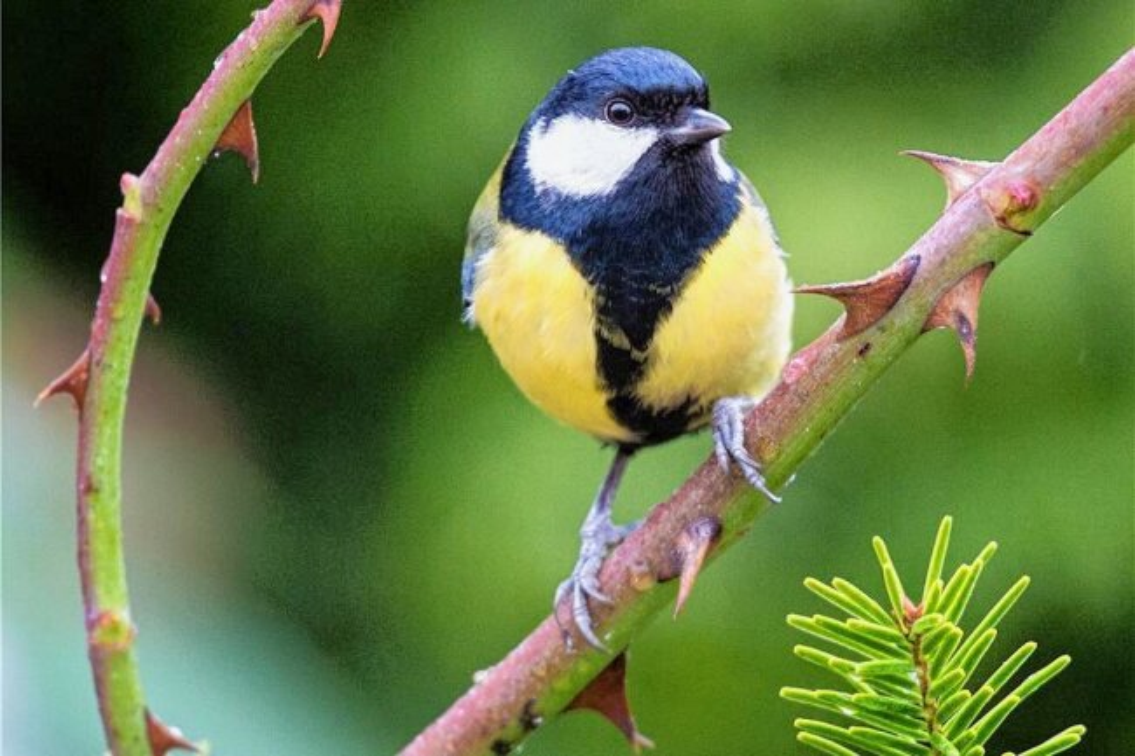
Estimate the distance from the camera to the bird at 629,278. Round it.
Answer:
roughly 39 centimetres
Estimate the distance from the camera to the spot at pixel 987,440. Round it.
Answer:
roughly 50 centimetres
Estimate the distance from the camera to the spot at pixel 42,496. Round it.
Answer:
roughly 52 centimetres
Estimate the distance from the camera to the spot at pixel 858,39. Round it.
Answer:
roughly 53 centimetres
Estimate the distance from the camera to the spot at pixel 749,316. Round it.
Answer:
roughly 39 centimetres
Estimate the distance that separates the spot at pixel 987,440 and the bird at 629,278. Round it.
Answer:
roughly 14 centimetres
